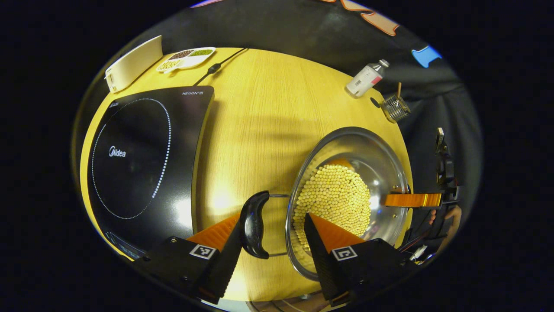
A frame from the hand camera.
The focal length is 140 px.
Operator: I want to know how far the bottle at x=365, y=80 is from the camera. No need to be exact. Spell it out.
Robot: twenty-six centimetres
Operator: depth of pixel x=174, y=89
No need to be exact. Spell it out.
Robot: fourteen centimetres
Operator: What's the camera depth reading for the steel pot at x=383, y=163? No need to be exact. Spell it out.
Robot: twenty centimetres
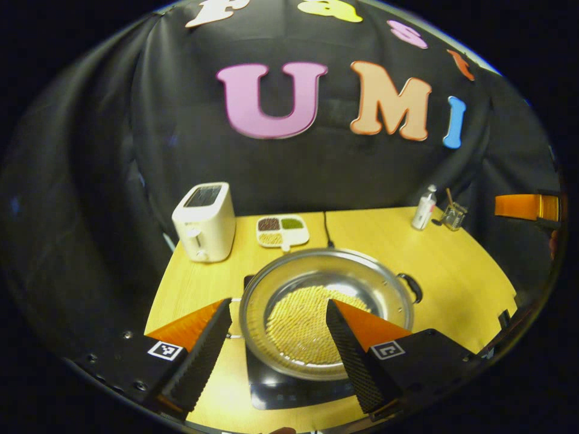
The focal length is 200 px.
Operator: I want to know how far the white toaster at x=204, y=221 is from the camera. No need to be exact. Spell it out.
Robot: forty-one centimetres
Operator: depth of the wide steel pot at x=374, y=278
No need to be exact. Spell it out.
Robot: thirty-two centimetres
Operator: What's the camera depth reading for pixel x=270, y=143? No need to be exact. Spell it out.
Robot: fifty-four centimetres
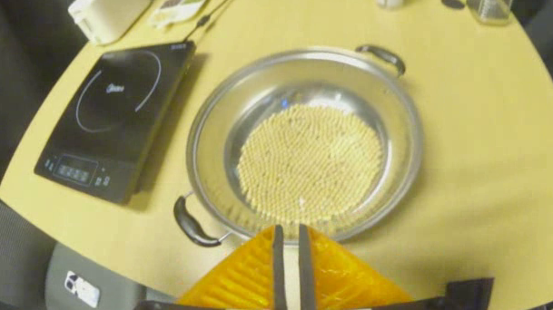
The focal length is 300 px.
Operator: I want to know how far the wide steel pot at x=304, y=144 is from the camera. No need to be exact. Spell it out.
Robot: thirty-eight centimetres
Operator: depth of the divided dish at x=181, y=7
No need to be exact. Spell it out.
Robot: sixty-four centimetres
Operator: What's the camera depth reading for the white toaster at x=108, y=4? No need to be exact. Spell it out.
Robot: fifty-eight centimetres
